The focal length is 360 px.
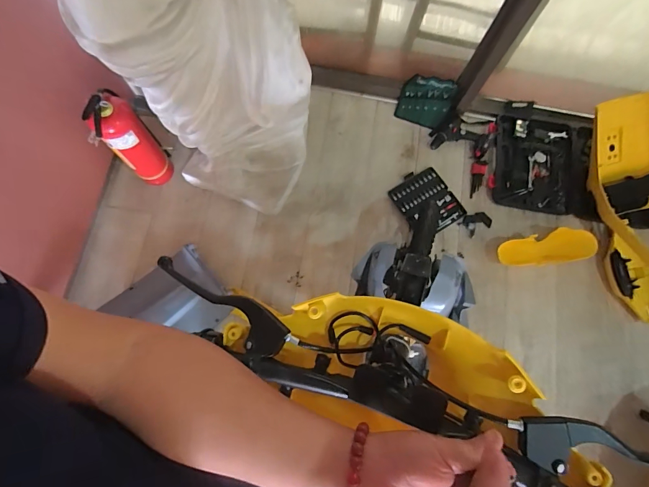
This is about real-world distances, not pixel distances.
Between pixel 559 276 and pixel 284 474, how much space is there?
1.388 m

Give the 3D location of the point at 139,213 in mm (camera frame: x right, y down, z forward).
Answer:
(-700, -115, 1357)

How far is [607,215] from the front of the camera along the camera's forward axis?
1335mm

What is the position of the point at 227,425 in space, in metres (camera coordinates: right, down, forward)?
(-0.077, 0.145, 0.285)

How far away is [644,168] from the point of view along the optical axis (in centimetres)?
134.0

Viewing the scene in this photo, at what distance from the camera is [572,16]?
136.7 cm

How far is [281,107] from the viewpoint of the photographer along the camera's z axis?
0.998 meters

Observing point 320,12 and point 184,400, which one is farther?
point 320,12

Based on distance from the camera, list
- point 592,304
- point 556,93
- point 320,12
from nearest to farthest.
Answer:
1. point 592,304
2. point 556,93
3. point 320,12

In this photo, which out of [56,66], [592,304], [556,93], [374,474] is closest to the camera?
[374,474]

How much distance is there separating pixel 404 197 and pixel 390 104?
1.373 ft

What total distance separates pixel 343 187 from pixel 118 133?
0.802 meters

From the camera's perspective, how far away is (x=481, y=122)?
4.897ft

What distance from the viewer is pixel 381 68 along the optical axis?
5.474ft

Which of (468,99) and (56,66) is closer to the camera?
(56,66)

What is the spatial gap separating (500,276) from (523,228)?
23.3 centimetres

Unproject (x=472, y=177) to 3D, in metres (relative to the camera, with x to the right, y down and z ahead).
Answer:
(0.596, -0.266, 1.437)

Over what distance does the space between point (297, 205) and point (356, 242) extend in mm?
271

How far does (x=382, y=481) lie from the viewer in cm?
26.3

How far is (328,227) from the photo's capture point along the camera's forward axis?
4.619ft

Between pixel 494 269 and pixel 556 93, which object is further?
pixel 556 93

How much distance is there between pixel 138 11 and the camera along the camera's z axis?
62.7 centimetres

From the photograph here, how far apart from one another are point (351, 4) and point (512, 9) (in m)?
0.804
